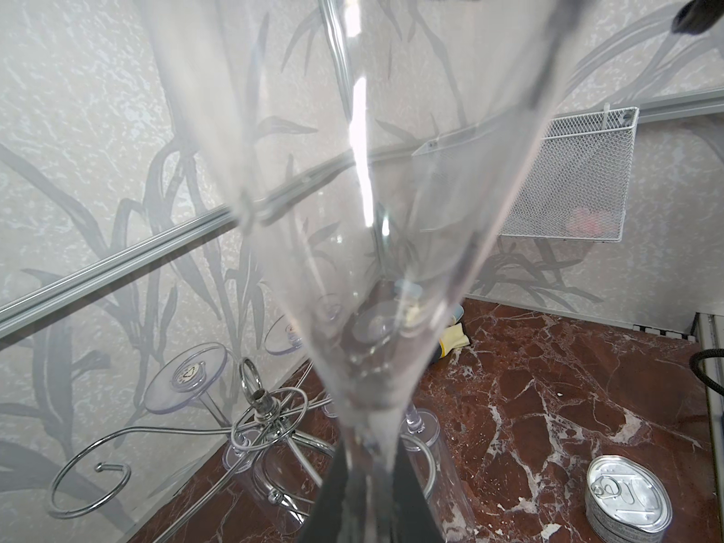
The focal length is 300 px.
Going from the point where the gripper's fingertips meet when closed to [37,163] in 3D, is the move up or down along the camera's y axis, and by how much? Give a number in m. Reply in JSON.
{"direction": "up", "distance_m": 0.191}

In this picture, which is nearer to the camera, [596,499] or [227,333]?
[596,499]

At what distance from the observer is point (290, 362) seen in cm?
79.0

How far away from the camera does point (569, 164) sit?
0.530m

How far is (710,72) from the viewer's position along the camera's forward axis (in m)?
0.420

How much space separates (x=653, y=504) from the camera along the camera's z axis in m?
0.324

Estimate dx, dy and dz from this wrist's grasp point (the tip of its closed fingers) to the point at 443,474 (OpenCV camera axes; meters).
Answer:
(0.123, 0.239, 0.368)

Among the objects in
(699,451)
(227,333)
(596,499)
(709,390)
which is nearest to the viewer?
(596,499)

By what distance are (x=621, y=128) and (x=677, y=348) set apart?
37.4cm

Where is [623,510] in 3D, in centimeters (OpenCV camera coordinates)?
(29.1, 24.8, 32.8)

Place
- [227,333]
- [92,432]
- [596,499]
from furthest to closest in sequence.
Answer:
[227,333] → [92,432] → [596,499]

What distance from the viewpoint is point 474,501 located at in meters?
0.428

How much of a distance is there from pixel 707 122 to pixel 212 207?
0.842 m

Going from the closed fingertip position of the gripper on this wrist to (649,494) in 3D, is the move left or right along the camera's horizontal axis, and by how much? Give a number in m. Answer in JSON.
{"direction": "right", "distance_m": 0.321}

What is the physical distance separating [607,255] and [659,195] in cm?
13.5

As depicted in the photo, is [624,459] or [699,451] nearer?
[624,459]

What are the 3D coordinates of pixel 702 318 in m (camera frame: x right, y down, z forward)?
(0.645, 0.083, 0.553)

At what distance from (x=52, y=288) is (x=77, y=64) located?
30.3 centimetres

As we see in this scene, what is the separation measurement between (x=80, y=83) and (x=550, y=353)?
892mm

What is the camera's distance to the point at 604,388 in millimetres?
503

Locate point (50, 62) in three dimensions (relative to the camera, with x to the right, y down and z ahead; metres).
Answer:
(-0.429, -0.270, 0.434)

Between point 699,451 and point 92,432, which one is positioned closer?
point 699,451

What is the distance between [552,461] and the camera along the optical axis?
0.439 metres

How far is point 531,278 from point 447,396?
37.0cm

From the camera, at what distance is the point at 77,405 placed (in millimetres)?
496

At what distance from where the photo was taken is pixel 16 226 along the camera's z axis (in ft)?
1.409

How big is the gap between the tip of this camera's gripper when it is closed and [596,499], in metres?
0.416
